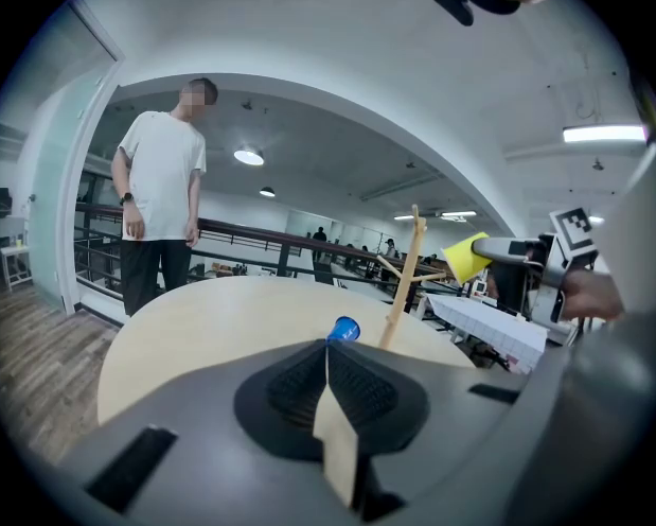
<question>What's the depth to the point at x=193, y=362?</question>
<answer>around 21.1 centimetres</answer>
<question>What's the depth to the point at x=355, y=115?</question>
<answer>around 106.9 centimetres</answer>
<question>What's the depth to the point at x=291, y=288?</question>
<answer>around 73.2 centimetres</answer>
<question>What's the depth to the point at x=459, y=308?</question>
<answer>around 97.5 centimetres</answer>
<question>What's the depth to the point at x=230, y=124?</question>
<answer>around 262.2 centimetres</answer>
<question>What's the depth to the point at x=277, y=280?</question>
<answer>around 80.6 centimetres</answer>
